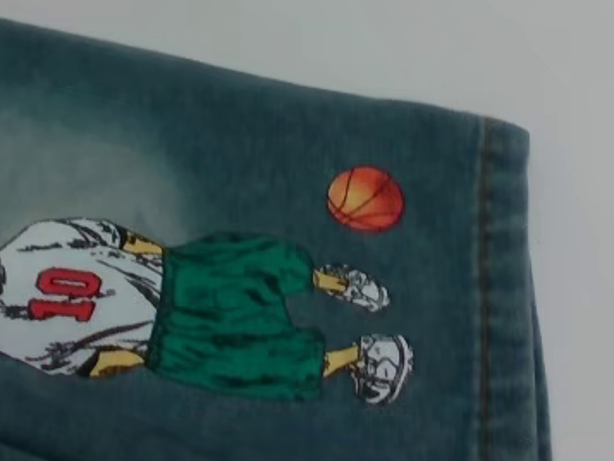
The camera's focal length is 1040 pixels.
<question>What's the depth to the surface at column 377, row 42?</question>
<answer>16.9 in.</answer>
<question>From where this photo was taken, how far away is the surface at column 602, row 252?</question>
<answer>14.8 in.</answer>
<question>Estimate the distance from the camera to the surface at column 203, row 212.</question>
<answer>14.7 in.</answer>
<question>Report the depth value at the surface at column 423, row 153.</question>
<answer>15.4 in.</answer>
